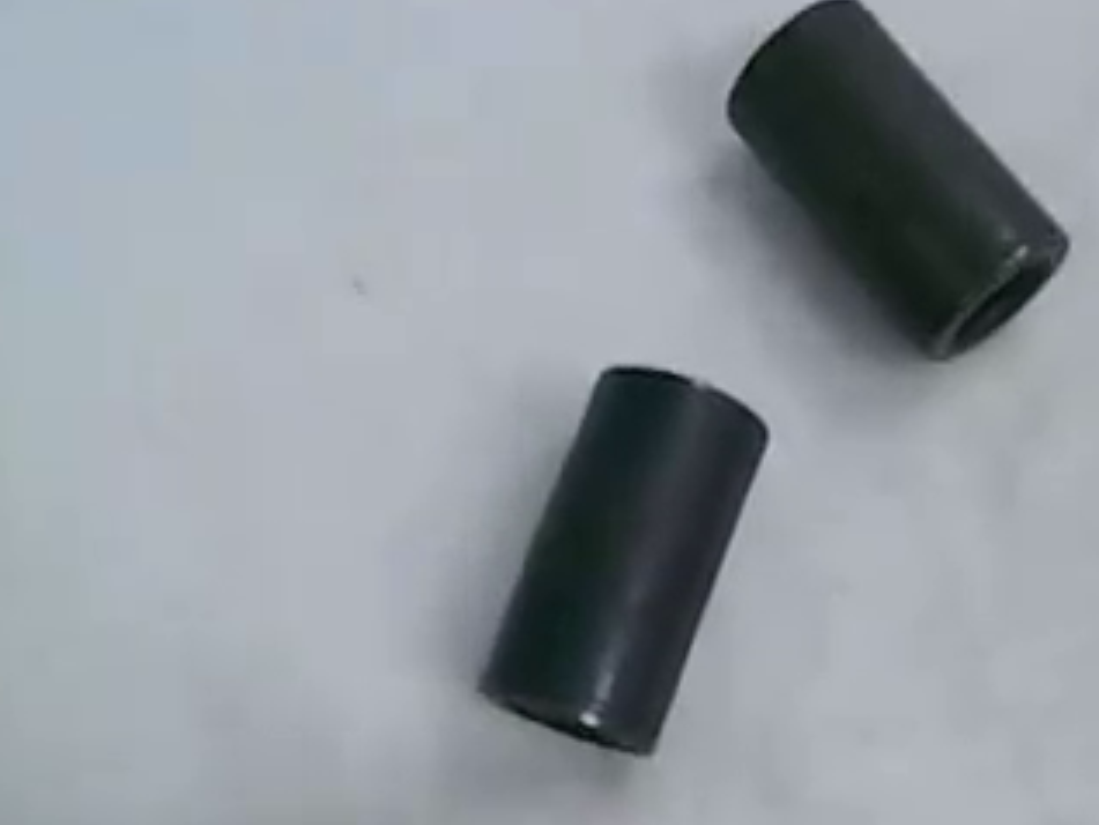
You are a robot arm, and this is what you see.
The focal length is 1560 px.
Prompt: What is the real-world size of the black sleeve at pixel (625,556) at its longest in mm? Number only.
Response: 35

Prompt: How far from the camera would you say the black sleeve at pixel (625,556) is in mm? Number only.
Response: 144

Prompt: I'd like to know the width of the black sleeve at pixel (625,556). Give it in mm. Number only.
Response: 17

